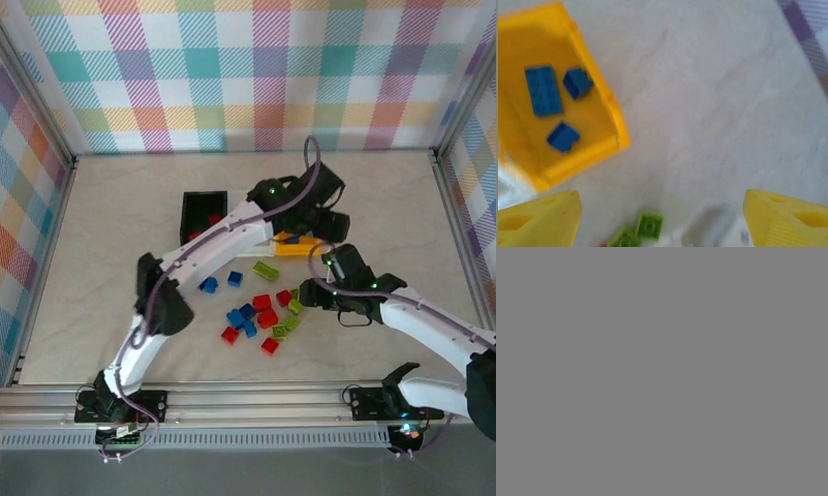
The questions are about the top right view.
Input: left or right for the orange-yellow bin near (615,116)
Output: Left
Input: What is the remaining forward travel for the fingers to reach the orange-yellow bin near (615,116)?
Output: 0.133 m
